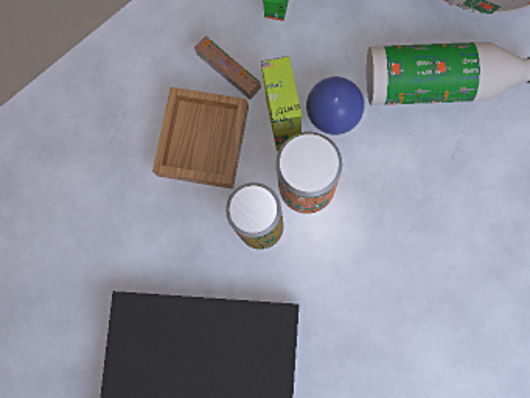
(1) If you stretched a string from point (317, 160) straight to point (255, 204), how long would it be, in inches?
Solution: 3
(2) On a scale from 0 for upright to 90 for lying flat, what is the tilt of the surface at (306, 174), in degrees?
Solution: 90
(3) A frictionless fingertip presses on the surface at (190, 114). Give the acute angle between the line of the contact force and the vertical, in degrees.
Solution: 0
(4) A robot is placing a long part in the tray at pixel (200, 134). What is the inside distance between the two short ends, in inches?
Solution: 3
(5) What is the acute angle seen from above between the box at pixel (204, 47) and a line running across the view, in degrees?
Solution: 42
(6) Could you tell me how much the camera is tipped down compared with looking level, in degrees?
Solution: 80
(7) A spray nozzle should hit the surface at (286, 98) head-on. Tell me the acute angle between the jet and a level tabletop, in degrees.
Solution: 90
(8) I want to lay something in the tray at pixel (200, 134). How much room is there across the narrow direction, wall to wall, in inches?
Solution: 3
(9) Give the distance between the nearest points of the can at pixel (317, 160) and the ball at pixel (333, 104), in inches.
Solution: 1
